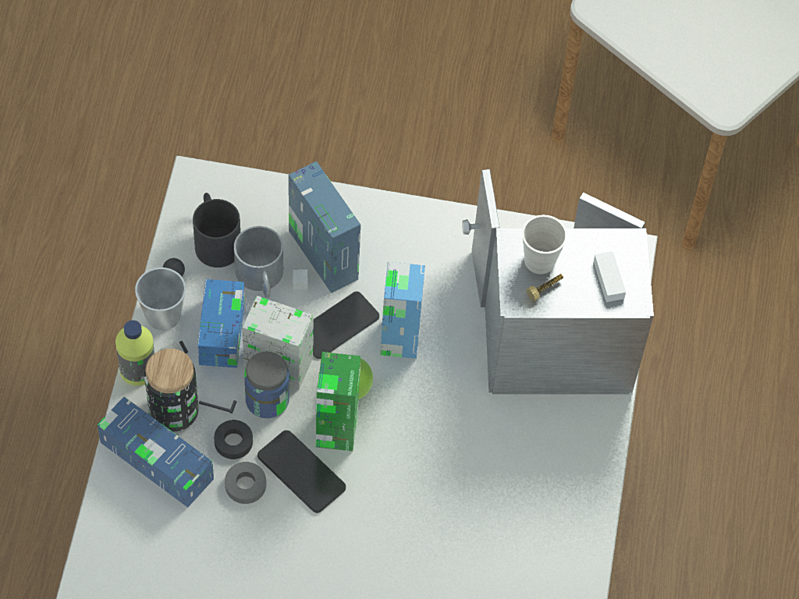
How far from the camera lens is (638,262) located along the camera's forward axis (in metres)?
3.745

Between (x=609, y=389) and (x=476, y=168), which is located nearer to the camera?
(x=609, y=389)

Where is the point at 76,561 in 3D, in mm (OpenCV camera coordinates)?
(-535, 433, 3726)

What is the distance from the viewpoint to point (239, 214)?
3964 millimetres

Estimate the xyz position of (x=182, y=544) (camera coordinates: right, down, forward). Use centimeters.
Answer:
(-36.0, 40.7, 374.9)

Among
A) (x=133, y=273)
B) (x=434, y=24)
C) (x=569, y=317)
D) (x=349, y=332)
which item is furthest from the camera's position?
(x=434, y=24)

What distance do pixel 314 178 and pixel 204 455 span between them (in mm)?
525

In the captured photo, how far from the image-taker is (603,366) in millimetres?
3835

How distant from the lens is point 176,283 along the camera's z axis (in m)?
3.924

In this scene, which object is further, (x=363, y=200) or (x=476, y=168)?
(x=476, y=168)

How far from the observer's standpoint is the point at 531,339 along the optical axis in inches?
147.51

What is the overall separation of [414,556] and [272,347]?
0.425m

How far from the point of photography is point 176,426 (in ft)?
12.566

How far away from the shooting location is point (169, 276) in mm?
3921

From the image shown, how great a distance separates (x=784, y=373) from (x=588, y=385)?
34.85 inches

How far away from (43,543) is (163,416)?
71.5 cm

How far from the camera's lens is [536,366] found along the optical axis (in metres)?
3.830
